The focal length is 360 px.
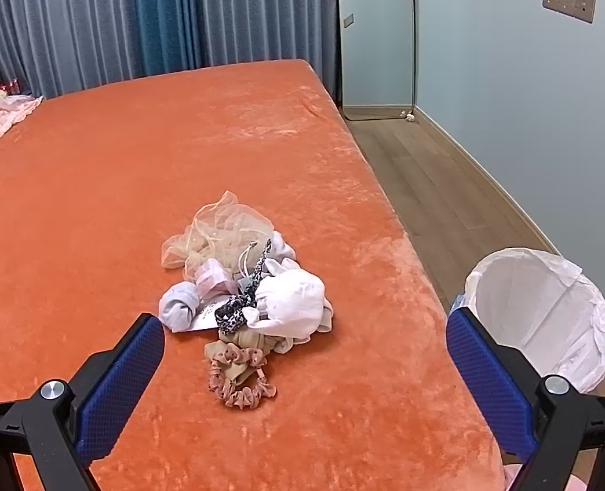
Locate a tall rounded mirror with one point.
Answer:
(377, 13)

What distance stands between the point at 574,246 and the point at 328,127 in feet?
3.157

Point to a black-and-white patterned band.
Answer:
[238, 314]

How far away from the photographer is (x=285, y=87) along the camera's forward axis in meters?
1.163

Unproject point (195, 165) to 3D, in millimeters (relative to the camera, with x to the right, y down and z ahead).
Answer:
(-245, -179, 772)

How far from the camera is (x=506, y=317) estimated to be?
55.1 cm

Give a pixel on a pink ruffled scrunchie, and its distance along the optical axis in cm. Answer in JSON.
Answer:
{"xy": [241, 381], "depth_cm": 37.5}

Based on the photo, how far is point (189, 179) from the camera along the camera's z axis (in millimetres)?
726

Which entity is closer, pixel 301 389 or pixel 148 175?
pixel 301 389

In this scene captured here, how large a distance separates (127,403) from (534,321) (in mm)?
636

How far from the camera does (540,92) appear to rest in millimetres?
1018

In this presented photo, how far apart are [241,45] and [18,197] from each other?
1.579 meters

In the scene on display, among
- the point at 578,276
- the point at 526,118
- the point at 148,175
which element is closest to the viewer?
the point at 578,276

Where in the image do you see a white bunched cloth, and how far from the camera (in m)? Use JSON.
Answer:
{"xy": [293, 300], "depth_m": 0.389}

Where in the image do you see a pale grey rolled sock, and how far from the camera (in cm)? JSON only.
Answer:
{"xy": [180, 306], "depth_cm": 42.9}

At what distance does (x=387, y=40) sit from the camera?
75.09 inches

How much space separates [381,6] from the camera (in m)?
1.774

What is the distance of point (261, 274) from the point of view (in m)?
0.435

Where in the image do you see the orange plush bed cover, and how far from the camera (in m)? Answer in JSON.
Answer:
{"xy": [70, 209], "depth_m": 0.660}

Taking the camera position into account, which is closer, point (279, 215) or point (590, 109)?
point (279, 215)

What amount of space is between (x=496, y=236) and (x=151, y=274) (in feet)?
4.133

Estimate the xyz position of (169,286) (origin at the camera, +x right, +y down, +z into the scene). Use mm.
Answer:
(-197, 64, 504)

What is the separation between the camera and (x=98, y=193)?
0.702 m
